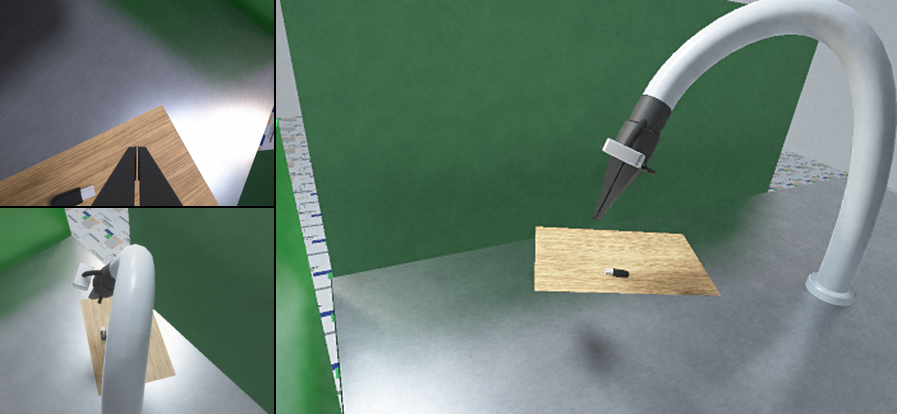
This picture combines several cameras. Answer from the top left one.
Seen from the camera, which is farther off, the plug at pixel (73, 196) or the spot at pixel (236, 174)? Tell me briefly.
The spot at pixel (236, 174), I'd say.
How far into the scene is the spot at pixel (47, 6), counting from the camera? Tell me briefly.
Around 29.4 cm.
Estimate the distance from the camera to the spot at pixel (220, 84). Tell me briefly.
Somewhere near 32.0 cm.
What distance is the spot at pixel (189, 136) from the camera at? Tell me briefly.
Somewhere near 27.2 cm.
Is the spot at pixel (225, 189) less than 10 cm from the camera?
Nope
How far is the spot at pixel (126, 107) from where the picture was taken? Tell me briefly.
It's 26.5 cm away.
